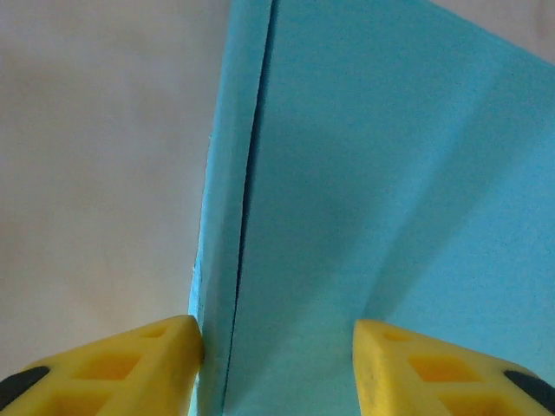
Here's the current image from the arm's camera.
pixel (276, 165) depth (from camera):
10.6 cm.
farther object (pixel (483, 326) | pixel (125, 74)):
Pixel (483, 326).
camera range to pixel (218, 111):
10.2 cm.
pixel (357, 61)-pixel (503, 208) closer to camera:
Pixel (357, 61).
